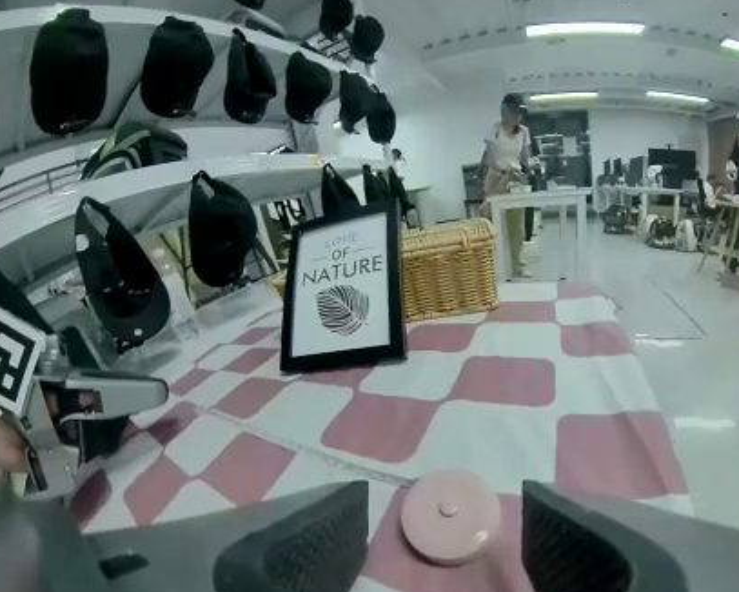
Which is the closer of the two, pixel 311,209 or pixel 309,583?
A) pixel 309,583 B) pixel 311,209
A

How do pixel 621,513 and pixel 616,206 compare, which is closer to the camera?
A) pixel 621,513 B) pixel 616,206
A

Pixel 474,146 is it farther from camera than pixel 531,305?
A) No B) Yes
B

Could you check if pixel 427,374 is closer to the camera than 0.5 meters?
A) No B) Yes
B

